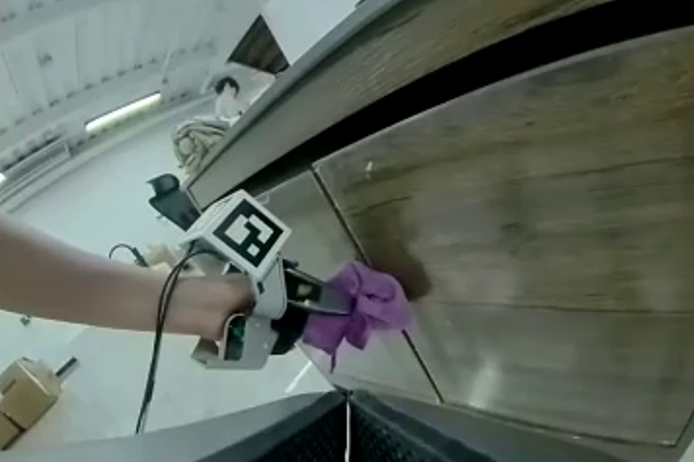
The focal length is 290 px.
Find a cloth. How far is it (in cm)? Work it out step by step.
Pixel: (381, 310)
Edge pixels: (302, 339), (399, 284)
Size in the image = sqrt((399 - 302)**2 + (339 - 284)**2) = 112 px
Real size ~ 12.8 cm
Depth = focal length * real size / size in the image = 290 * 12.8 / 112 = 33.1 cm
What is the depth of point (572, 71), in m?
0.134
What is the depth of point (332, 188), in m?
0.321
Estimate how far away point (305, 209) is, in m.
0.370
